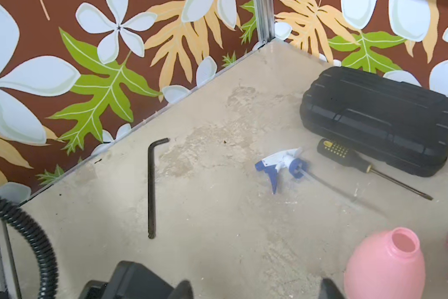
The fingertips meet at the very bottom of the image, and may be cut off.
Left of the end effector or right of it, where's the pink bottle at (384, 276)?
right
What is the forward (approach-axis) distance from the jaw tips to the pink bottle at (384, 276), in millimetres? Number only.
133
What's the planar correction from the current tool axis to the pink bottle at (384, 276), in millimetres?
129 right, 158 down
